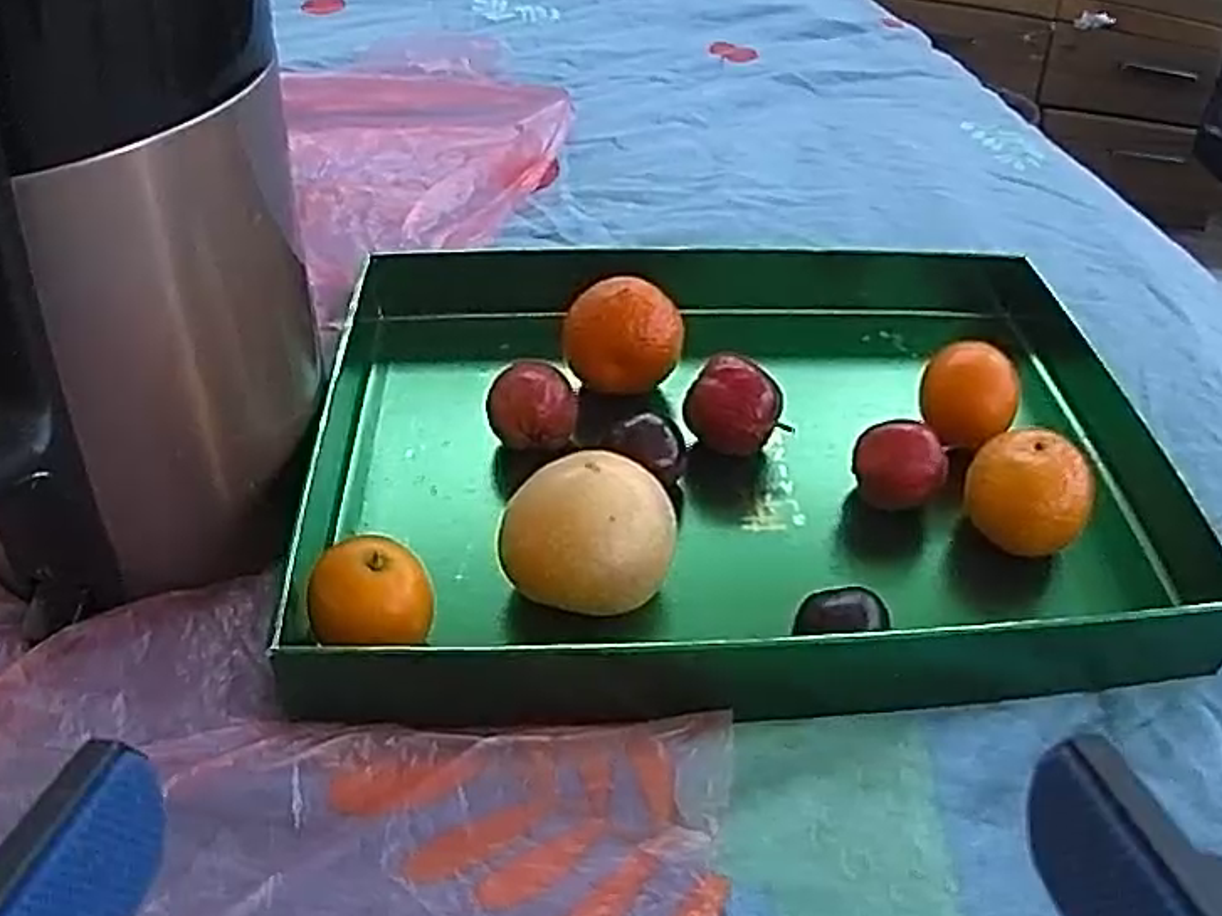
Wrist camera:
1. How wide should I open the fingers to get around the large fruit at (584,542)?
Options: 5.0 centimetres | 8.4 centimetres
5.0 centimetres
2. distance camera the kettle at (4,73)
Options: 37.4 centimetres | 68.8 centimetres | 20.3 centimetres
20.3 centimetres
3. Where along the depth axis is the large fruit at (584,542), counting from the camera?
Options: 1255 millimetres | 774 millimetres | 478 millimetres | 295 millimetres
295 millimetres
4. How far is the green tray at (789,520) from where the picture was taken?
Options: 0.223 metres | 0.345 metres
0.345 metres
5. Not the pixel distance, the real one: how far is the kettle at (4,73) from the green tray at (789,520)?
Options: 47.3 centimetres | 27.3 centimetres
27.3 centimetres
